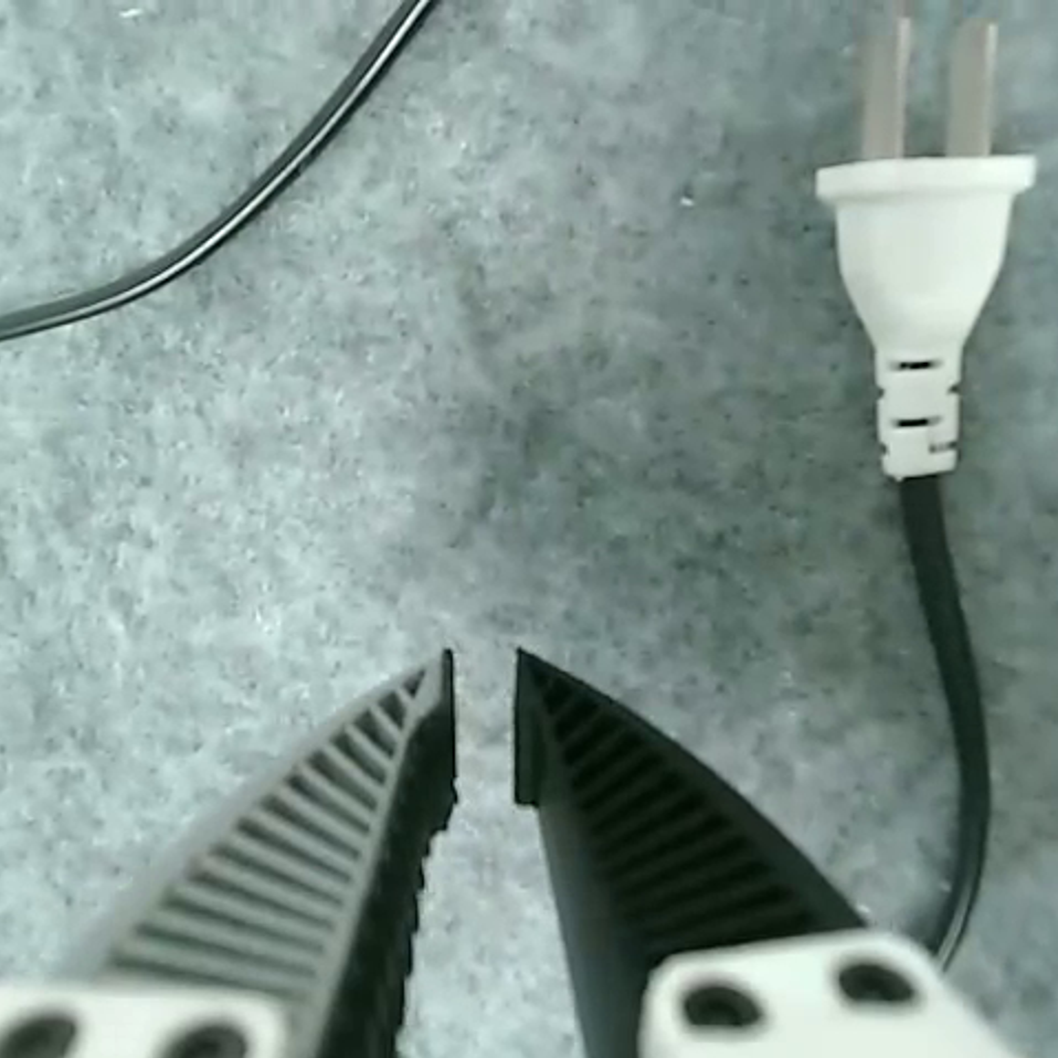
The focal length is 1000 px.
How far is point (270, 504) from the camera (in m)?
0.160
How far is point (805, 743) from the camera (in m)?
0.138
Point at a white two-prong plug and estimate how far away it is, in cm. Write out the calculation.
Location: (924, 221)
Endpoints: (837, 221), (1001, 266)
Apparent size = sqrt((1001 - 837)^2 + (266 - 221)^2) = 170 px
Actual size ≈ 2.0 cm
Depth = focal length * actual size / apparent size = 1000 * 2.0 / 170 = 11.8 cm
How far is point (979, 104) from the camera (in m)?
0.127
